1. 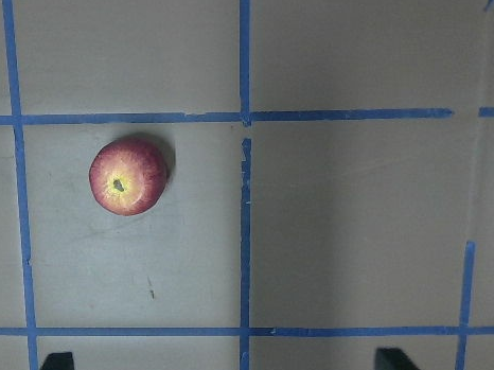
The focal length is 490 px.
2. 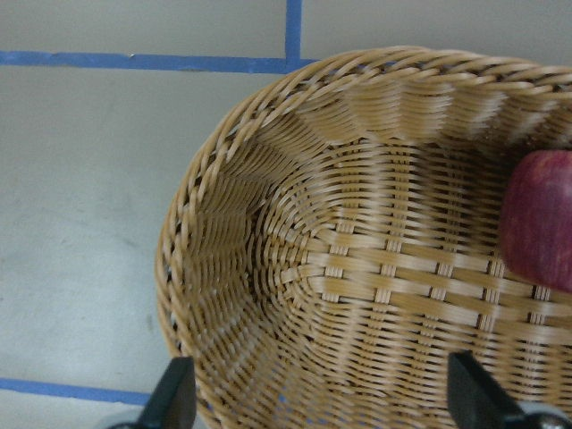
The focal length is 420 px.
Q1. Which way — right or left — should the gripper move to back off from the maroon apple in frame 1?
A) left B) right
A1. B)

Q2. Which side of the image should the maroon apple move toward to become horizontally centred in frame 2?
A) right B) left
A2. B)

